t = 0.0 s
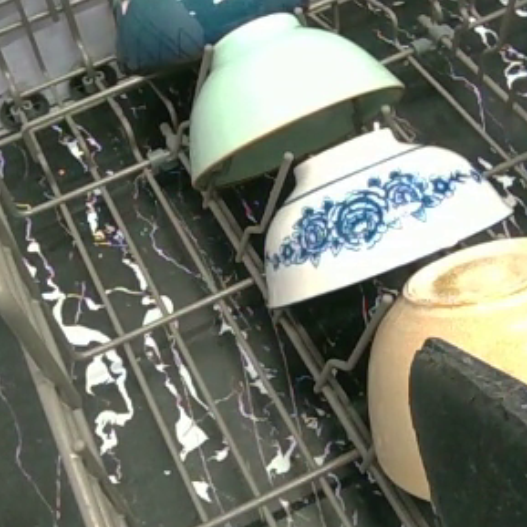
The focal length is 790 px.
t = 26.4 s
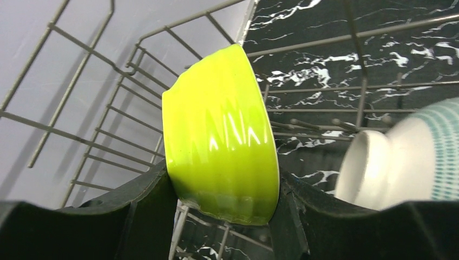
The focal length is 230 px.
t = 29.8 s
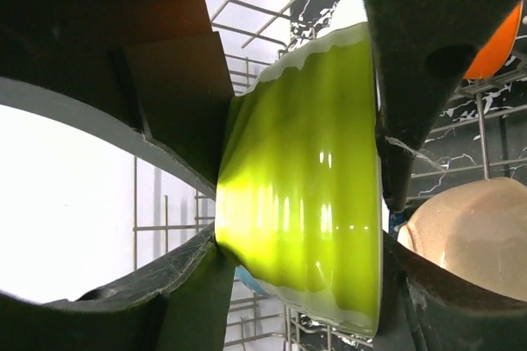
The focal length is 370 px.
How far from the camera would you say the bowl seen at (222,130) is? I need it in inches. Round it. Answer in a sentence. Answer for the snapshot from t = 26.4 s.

The camera is separated from the bowl seen at (222,130) by 4 inches.

